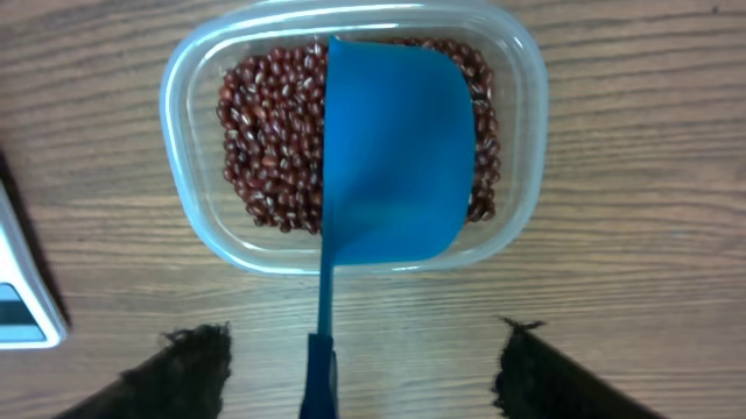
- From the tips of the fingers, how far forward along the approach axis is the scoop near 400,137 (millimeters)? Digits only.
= 40
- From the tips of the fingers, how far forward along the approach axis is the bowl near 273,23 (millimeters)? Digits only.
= 87
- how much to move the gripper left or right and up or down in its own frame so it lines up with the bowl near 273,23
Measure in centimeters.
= 3.7 to the left and 7.5 up
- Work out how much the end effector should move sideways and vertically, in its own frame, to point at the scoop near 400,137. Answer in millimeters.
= 9 to the right and 43 up
